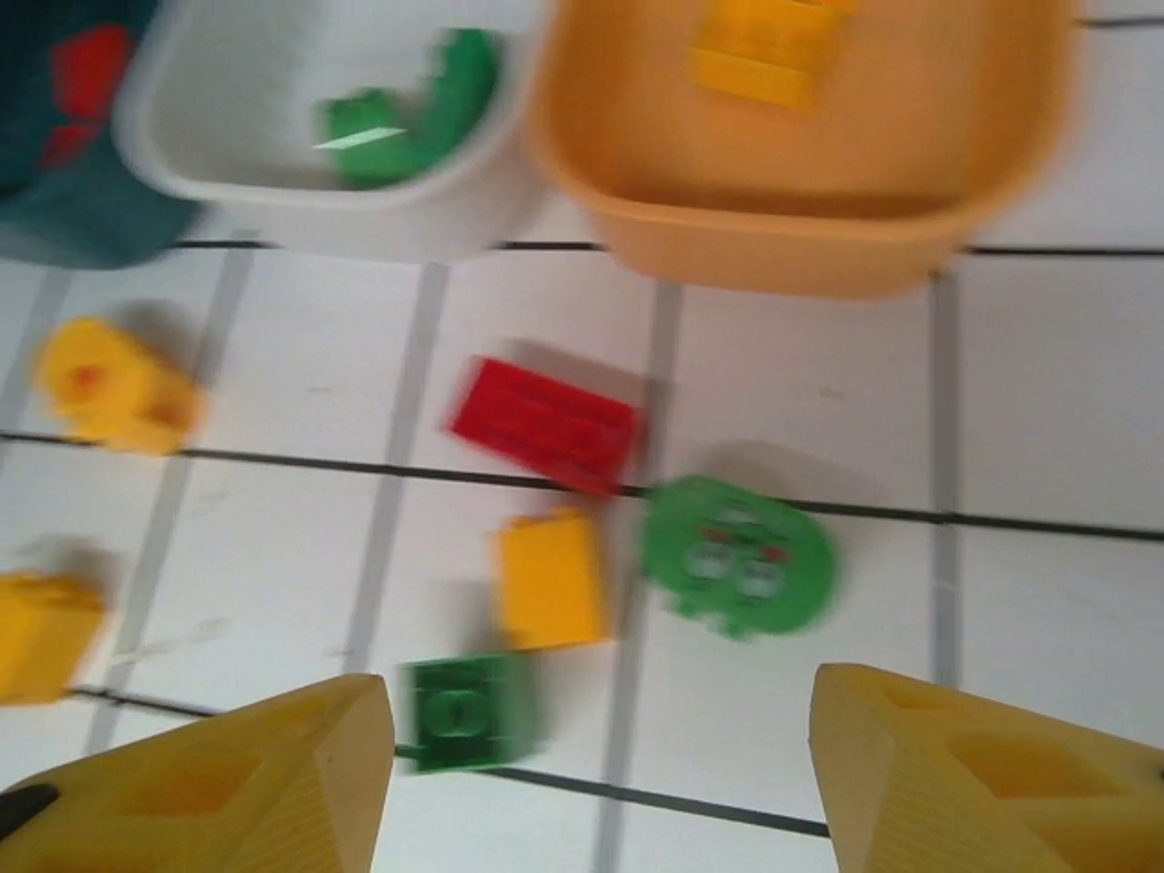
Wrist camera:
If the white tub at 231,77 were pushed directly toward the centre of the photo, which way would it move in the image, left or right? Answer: right
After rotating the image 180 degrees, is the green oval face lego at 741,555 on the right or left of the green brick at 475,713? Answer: left
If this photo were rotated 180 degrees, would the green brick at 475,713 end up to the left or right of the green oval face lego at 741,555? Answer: right
